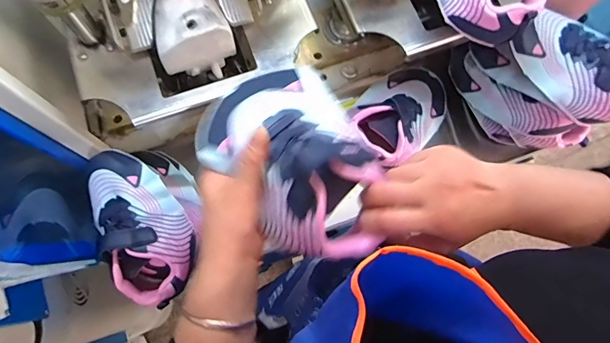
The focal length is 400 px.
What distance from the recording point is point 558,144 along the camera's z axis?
627 mm

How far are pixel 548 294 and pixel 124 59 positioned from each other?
54.7 cm

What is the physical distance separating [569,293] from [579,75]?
0.356m

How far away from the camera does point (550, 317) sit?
304mm

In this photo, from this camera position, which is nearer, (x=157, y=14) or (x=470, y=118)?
(x=157, y=14)

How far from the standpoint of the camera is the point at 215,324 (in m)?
0.343

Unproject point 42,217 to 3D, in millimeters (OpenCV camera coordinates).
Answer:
(-340, 59, 504)

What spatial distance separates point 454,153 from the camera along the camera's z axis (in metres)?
0.355

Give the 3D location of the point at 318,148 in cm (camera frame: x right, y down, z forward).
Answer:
(1.1, -1.9, 33.2)

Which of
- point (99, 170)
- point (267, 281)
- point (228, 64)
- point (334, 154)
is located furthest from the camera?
point (267, 281)

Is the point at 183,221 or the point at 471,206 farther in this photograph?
the point at 183,221

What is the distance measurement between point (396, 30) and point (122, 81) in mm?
386

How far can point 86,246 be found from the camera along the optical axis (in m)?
0.520

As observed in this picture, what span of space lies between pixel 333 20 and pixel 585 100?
39.9 cm

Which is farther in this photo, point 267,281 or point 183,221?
point 267,281

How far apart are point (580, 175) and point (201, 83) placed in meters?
0.425

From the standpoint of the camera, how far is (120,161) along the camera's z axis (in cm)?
52.3

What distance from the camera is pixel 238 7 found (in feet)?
1.652

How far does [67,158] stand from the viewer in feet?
1.732

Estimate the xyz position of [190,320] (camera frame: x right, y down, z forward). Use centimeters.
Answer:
(-10.0, 12.9, 34.5)

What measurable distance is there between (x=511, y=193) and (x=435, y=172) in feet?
0.251

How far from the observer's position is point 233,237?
1.134ft

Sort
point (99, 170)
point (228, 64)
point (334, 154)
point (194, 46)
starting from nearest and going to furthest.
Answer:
point (334, 154) < point (194, 46) < point (99, 170) < point (228, 64)
